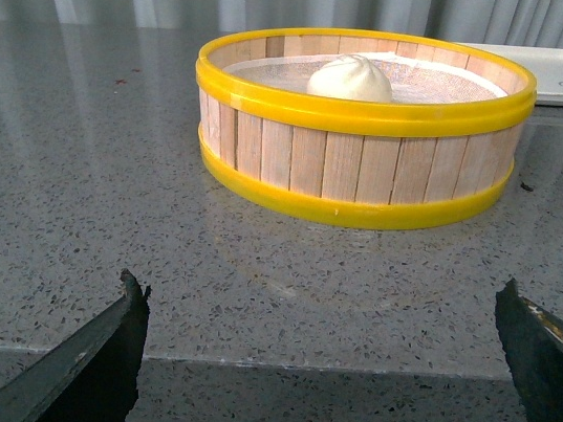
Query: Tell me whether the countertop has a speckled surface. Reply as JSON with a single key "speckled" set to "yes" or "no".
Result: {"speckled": "yes"}
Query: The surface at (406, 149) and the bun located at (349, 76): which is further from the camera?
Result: the bun located at (349, 76)
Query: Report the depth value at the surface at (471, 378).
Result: approx. 14.9 cm
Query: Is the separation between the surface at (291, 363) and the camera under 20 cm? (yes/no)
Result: yes
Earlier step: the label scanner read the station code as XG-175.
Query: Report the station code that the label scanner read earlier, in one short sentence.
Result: The station code was XG-175.
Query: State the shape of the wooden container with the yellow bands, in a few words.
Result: Round, like a short cylinder
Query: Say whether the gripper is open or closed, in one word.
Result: Open
